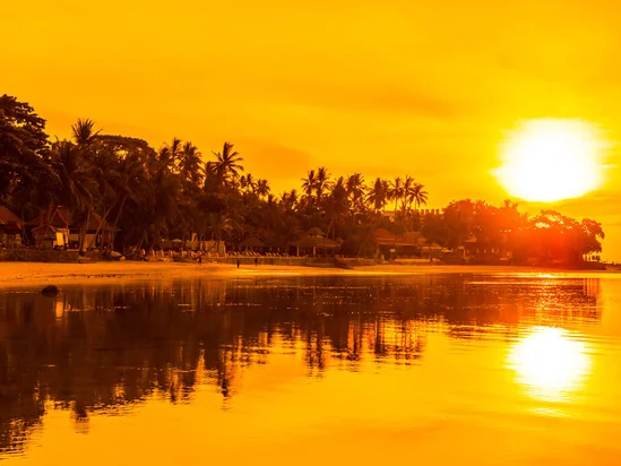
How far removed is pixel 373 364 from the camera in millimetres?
17474

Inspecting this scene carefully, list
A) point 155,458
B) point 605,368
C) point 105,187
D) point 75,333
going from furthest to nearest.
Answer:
point 105,187 > point 75,333 > point 605,368 > point 155,458

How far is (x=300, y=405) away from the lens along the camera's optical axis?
501 inches

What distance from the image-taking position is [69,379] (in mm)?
14395

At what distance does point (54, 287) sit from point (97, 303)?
668cm

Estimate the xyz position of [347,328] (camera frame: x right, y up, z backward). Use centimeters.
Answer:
(123, -316, -2552)

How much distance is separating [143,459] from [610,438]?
6404 mm

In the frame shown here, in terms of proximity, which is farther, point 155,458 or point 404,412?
point 404,412

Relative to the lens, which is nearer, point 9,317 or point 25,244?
point 9,317

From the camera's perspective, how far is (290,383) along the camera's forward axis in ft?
48.3

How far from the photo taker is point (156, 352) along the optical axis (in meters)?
18.4

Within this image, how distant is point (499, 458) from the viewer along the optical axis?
9.71 metres

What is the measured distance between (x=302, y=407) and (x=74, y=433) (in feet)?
12.3

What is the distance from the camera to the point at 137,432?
34.7 feet

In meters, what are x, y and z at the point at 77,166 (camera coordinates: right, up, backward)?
(-20.42, 5.80, -67.51)

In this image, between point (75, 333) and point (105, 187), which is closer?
point (75, 333)

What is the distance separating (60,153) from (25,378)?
55.3m

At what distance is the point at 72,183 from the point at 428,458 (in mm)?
59961

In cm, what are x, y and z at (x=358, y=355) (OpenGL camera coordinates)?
(116, -300, -1889)

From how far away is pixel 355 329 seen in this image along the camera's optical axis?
25256mm

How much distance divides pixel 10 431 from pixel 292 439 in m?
3.82

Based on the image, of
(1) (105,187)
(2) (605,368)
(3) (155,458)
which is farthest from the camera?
(1) (105,187)

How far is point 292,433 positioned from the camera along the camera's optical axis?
10.8 metres
